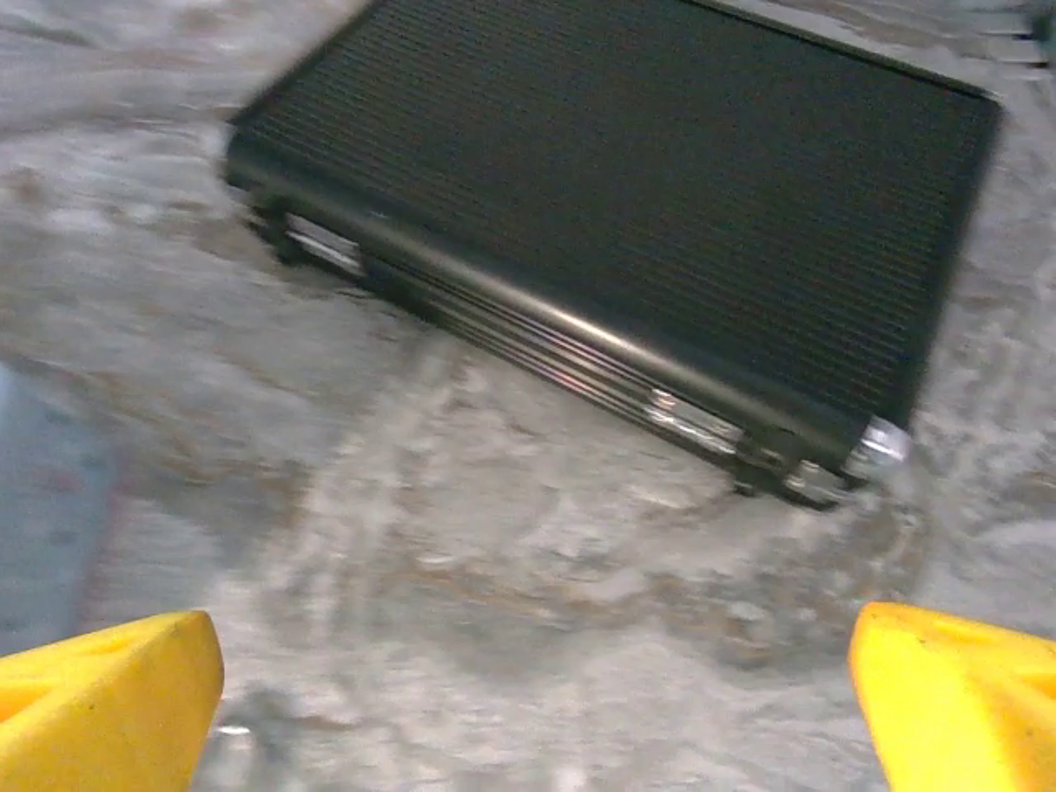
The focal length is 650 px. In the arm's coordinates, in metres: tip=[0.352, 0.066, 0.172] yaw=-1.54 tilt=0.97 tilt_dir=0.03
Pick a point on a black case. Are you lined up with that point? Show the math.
Black case: pixel (695, 210)
Spot straight below the gripper: (539, 716)
Gap right in the image ≈ 0.065 m
Gap up in the image ≈ 0.171 m
Image right, in the arm's axes = (cos(yaw), sin(yaw)) = (cos(-1.54), sin(-1.54)) = (0.031, -1.000)
Image up, in the arm's axes = (-sin(yaw), cos(yaw)) = (1.000, 0.031)
Move = gap right × image right + gap up × image up = 0.065 × (0.031, -1.000) + 0.171 × (1.000, 0.031) = (0.173, -0.060) m
Target = tip + move = (0.352, 0.066) + (0.173, -0.060) = (0.525, 0.006) m
Distance to move = √(0.173² + (-0.060)²) = 0.183 m
Lined up (within 0.02 m)? 0.183 ≥ 0.02, so no
